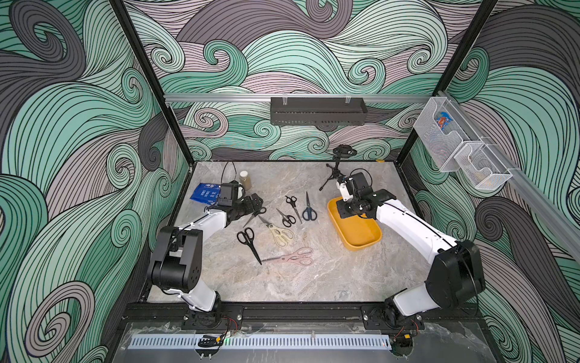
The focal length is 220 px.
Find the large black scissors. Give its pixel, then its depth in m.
(246, 237), 0.940 m
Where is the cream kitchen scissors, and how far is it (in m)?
(280, 236), 0.938 m
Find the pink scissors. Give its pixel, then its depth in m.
(299, 256), 0.885 m
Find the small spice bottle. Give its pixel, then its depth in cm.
(246, 180), 104.8 cm
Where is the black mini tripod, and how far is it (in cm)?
(343, 150), 88.6 cm
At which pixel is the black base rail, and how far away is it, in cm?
(163, 314), 76.0 cm
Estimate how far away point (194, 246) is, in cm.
46.8
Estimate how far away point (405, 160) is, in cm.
123.8
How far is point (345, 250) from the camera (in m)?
0.905
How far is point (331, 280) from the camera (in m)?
0.836
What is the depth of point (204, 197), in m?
1.034
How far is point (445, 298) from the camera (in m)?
0.443
